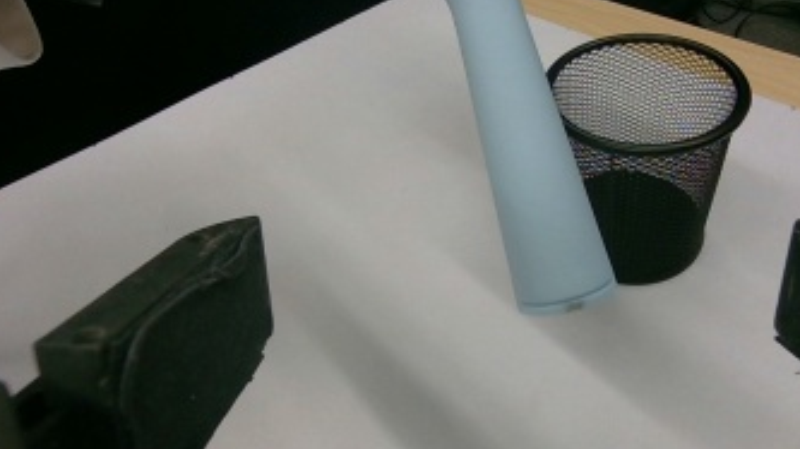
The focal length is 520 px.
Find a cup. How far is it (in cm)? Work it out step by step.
Location: (649, 90)
Opposite edges: (632, 35), (703, 244)
Span in pixels = sqrt((703 - 632)^2 + (244 - 35)^2) = 221 px
Real span: about 11.5 cm
Distance = focal length * real span / span in pixels = 520 * 11.5 / 221 = 27.1 cm
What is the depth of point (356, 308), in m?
0.289
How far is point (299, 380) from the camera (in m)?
0.262
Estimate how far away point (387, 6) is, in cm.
55.3
